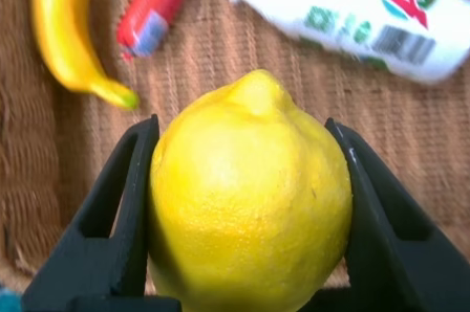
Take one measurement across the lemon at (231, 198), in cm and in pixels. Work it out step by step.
Real size: about 6.0 cm
Edges: (150, 198), (350, 198)
Apparent size = 350 - 150 = 200 px
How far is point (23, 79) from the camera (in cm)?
21.3
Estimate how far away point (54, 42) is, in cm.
21.4
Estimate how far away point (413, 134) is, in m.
0.228
